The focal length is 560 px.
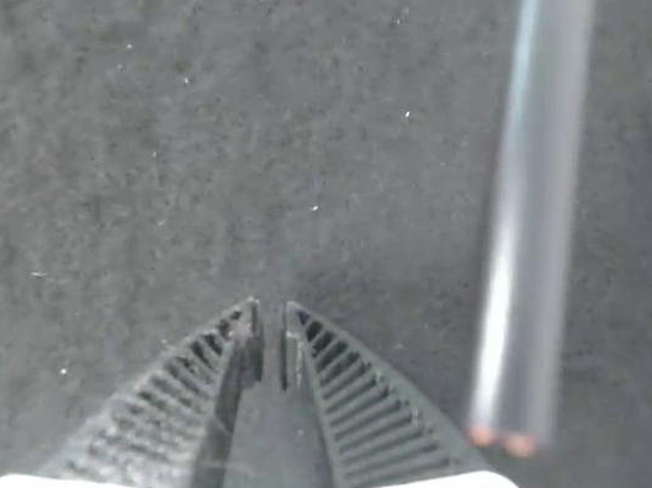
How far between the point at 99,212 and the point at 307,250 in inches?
1.99

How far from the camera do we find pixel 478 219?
13.1cm

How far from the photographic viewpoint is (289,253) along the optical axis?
0.130m

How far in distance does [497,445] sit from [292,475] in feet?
0.152

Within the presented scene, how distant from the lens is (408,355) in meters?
0.131

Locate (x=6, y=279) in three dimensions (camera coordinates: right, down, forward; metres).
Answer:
(-0.076, 0.008, 0.132)

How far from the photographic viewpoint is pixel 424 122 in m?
0.130

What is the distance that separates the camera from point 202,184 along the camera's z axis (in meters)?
0.131

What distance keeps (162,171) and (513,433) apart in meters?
0.100

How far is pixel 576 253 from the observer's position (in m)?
0.129

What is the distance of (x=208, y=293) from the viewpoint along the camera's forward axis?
130mm

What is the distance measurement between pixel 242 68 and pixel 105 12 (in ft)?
0.120

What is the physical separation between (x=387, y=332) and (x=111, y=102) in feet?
0.280

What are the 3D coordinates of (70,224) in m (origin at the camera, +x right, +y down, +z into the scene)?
(-0.061, -0.005, 0.132)

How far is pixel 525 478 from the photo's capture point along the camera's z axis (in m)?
0.126

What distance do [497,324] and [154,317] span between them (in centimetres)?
8.0

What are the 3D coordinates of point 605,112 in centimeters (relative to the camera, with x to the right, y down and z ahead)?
(6.3, -3.0, 12.9)

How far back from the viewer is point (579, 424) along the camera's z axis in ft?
0.414
